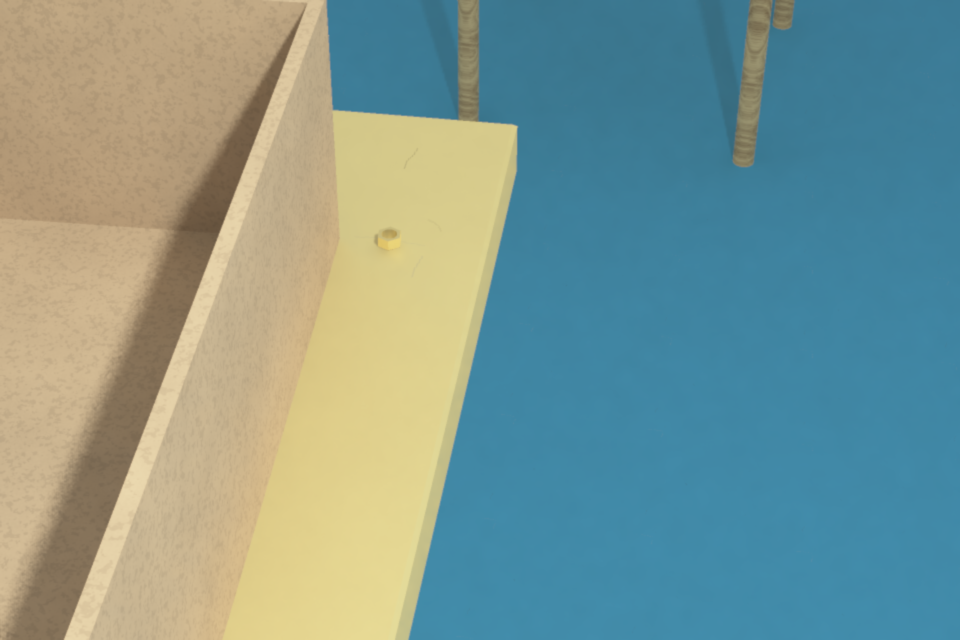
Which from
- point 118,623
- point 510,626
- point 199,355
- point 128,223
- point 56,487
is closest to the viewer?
point 118,623

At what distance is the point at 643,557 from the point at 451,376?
3.757 ft

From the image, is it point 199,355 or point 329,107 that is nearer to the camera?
point 199,355

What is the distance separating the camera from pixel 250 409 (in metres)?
0.633

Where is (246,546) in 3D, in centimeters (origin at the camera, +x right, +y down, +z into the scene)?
(-8.3, 8.1, 64.3)

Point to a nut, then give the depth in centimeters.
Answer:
(389, 238), 79.5 centimeters

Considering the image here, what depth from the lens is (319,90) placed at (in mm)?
721

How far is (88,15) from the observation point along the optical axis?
0.731 m

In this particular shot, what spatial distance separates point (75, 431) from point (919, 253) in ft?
5.591

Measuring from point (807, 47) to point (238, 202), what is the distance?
213.2 cm

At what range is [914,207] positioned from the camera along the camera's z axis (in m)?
2.317

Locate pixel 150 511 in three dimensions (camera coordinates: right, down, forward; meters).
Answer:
(-0.093, 0.054, 0.508)

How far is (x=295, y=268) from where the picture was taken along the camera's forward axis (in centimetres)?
69.8

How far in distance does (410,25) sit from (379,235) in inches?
76.21

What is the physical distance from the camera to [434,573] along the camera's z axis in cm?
181.4

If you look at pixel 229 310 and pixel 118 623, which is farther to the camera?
pixel 229 310

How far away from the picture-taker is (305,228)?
0.712 m

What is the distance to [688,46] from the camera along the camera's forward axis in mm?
2635
